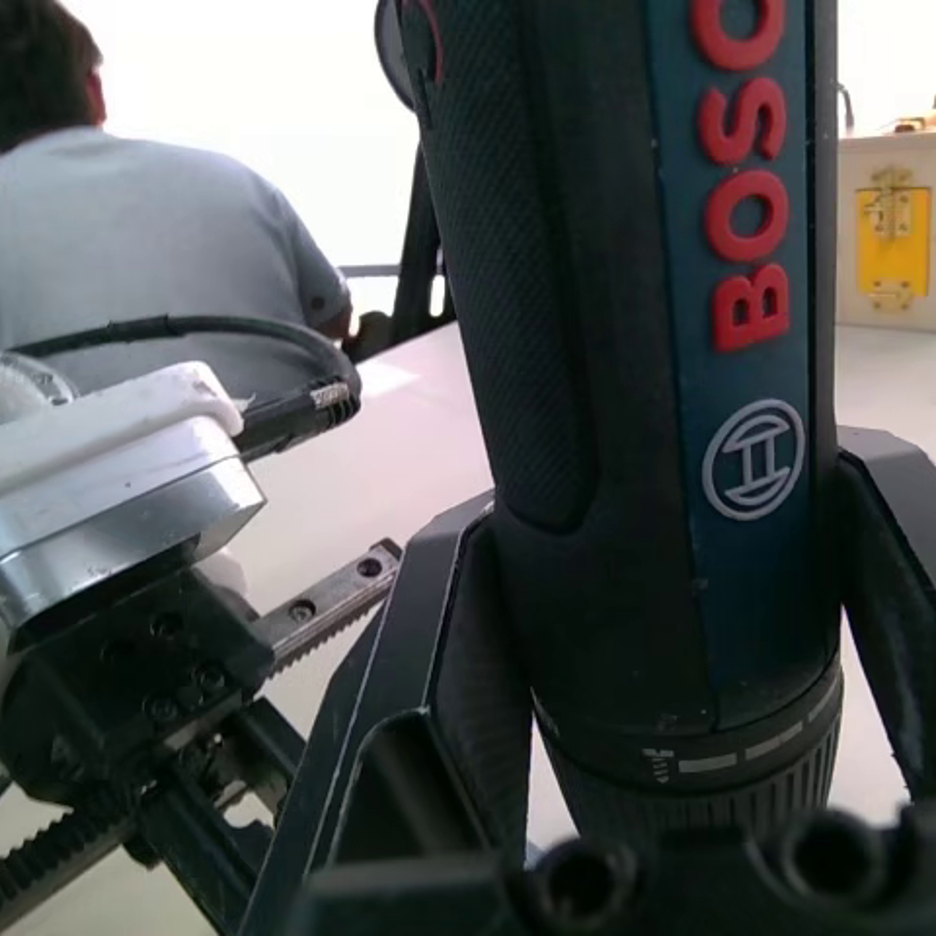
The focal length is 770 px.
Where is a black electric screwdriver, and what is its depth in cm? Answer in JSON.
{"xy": [628, 155], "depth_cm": 5.8}
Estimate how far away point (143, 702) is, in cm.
13.2
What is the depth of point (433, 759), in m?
0.06
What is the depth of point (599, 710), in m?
0.08
